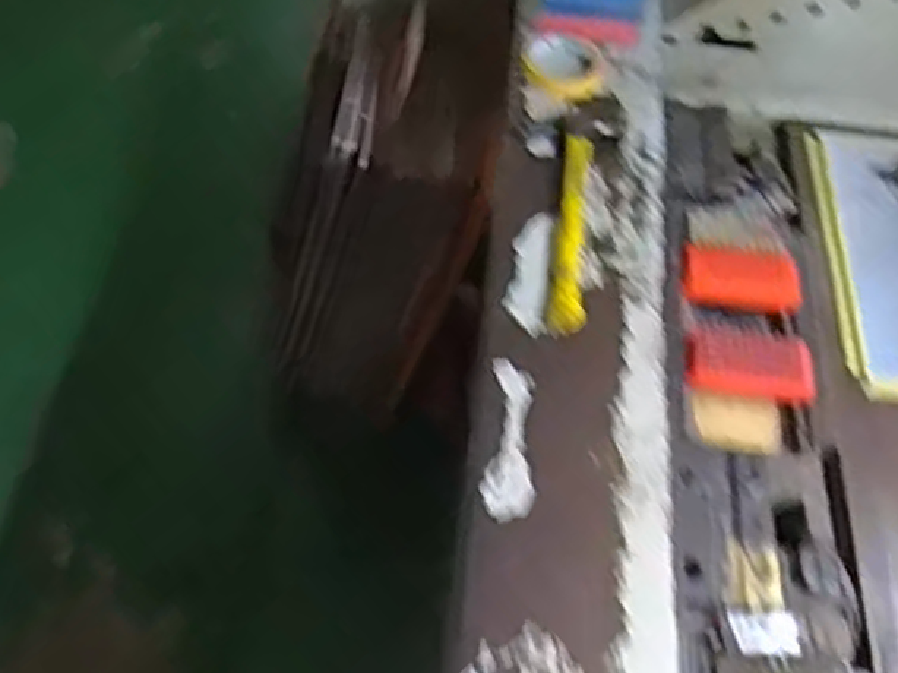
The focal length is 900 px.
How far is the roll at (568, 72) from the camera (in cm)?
102.0
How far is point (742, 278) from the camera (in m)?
0.928
